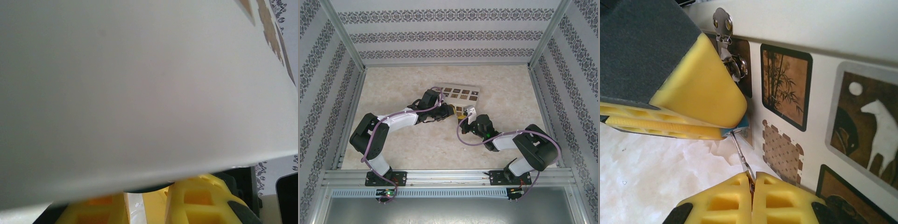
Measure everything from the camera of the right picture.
Camera-to-tiny blue padlock at column 740, row 123 range?
=> about 89 mm
Camera-to-spot at pixel column 626, row 99 range?
=> about 59 mm
Camera-to-spot at pixel column 617, row 143 range?
=> about 269 mm
Camera-to-spot at pixel column 679, row 94 range?
=> about 65 mm
